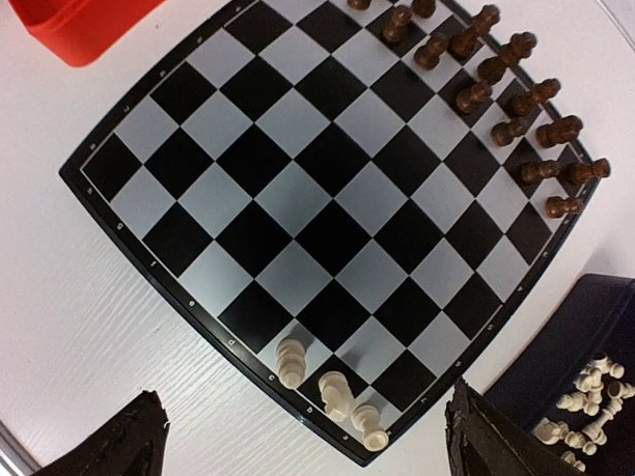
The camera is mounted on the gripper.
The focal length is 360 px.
Relative to the camera, the spot at pixel [588, 233] sits at a depth of 9.2 inches.
Relative to the camera, the spot at pixel [440, 373] sits at a depth of 8.2 inches.
Relative to the camera, the spot at pixel [221, 110] sits at a depth of 7.7 inches.
Relative to the camera, the spot at pixel [332, 129] sits at a depth of 7.9 inches.
Relative to the camera, the spot at pixel [295, 338] sits at a depth of 7.8 inches.
Relative to the camera, the spot at pixel [121, 322] sits at a depth of 8.0 inches.
